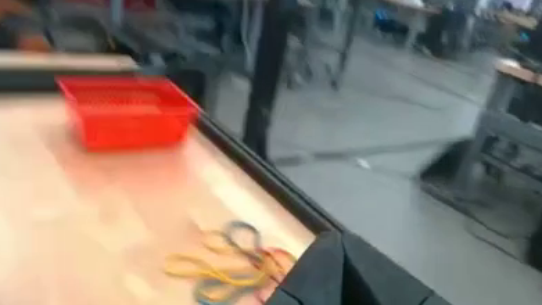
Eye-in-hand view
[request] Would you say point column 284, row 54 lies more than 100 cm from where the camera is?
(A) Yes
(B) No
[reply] A
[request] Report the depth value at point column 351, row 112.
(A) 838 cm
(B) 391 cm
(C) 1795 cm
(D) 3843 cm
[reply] B
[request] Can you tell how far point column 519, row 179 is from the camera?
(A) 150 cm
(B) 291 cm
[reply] B
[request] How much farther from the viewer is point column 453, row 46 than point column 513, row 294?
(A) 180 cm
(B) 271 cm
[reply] B
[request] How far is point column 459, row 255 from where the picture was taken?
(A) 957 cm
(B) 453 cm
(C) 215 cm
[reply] C
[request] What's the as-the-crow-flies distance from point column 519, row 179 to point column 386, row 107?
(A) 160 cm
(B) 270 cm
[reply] A
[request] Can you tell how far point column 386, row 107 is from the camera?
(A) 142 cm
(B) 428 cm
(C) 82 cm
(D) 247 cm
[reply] B
